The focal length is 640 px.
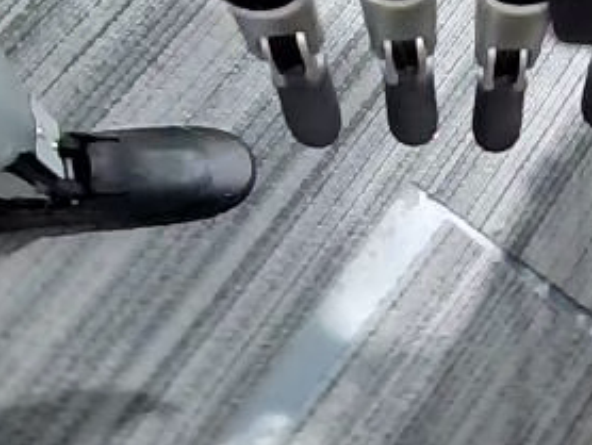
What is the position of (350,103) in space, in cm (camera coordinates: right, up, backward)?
(4.4, 9.7, -52.3)

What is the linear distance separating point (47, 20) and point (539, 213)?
1.360ft

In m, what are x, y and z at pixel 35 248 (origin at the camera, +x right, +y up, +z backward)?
(-0.185, -0.018, -0.527)

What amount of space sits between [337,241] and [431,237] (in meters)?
0.074

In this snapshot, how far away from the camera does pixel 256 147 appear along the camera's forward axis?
1.721 feet

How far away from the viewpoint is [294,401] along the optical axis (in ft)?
1.628

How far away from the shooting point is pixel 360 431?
488mm

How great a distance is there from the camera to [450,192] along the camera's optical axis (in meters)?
0.507

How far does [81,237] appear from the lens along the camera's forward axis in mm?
526

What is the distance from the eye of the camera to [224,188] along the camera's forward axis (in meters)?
0.501

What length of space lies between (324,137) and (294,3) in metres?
0.056

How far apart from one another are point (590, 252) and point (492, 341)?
0.111 metres

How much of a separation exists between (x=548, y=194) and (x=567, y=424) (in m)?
0.183

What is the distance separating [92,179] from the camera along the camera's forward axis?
0.489 metres

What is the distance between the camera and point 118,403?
50.9 cm

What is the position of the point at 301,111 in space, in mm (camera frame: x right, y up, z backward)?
(2, 29, -171)

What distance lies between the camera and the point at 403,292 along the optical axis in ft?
1.638

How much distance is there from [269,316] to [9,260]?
0.190 metres
